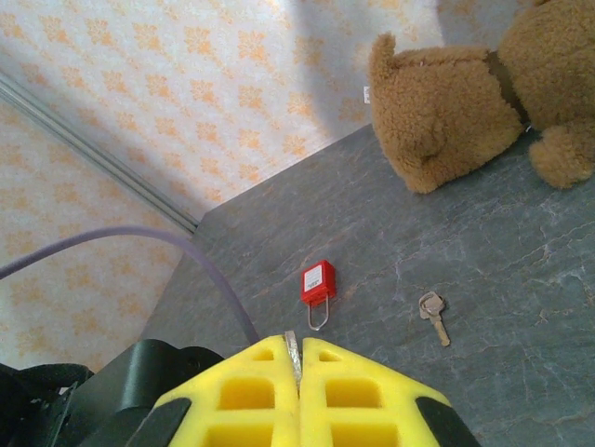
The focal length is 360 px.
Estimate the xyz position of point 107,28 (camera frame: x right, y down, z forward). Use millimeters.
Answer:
(-337, -334, 626)

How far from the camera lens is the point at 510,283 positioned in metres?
0.292

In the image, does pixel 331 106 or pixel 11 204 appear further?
pixel 11 204

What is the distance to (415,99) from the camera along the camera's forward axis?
0.344m

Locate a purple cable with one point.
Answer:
[177,244]

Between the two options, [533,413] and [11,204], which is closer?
[533,413]

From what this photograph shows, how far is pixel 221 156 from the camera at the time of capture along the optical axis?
79.2 cm

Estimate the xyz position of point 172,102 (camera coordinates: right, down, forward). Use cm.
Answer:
(-25.5, -23.2, 71.5)

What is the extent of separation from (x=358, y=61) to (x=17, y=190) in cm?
71.2

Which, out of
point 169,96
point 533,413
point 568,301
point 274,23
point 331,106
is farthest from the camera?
point 169,96

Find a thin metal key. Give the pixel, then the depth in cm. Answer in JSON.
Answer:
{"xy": [293, 348], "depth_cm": 8.3}

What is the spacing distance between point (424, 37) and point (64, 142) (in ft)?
2.572

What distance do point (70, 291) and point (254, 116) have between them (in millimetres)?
524

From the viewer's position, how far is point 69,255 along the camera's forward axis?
766 mm

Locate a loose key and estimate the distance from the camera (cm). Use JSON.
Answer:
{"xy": [433, 317], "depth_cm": 31.8}

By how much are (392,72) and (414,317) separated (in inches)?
9.32

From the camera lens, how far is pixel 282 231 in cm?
61.1

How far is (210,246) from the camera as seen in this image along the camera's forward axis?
0.790 metres

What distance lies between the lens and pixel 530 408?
0.233 meters

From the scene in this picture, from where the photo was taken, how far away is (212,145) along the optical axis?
2.542ft
